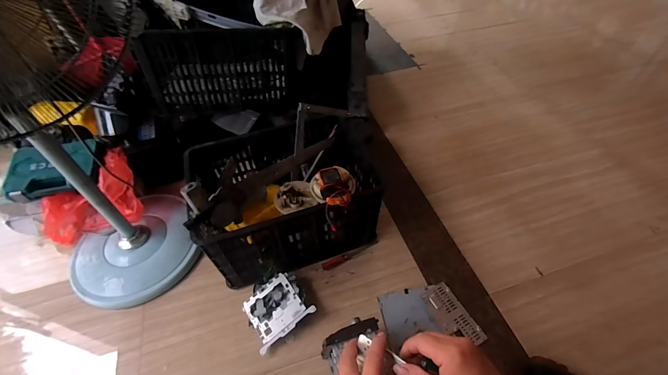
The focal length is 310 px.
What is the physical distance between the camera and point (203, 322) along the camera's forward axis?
87.7cm

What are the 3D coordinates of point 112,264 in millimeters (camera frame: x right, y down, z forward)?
(-702, 243, 984)

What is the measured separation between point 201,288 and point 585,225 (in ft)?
4.233

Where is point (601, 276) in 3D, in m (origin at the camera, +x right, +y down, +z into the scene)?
(0.837, 0.279, 0.971)

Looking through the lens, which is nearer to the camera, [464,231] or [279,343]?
[279,343]

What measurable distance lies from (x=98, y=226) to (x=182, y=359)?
57.0cm

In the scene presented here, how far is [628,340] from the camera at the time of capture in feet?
2.843

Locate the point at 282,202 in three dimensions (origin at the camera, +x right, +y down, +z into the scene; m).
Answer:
(-0.141, 0.040, 0.841)

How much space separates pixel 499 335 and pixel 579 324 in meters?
0.251

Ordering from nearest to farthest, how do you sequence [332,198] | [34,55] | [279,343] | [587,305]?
[332,198]
[279,343]
[587,305]
[34,55]

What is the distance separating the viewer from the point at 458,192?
111.7 cm

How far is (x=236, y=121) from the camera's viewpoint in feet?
3.620

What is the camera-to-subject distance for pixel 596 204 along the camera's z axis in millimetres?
1102

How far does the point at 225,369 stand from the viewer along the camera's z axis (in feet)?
2.640

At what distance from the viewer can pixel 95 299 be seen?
0.898m

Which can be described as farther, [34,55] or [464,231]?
[34,55]

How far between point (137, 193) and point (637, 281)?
168.2 centimetres

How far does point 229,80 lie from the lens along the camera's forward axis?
102.4cm

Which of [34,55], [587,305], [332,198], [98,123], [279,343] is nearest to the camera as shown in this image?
[332,198]

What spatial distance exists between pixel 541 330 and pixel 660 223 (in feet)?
2.127

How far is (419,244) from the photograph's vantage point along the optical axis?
1017mm

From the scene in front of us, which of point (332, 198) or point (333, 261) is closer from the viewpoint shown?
point (332, 198)

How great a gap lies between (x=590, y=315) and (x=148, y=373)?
4.016 feet
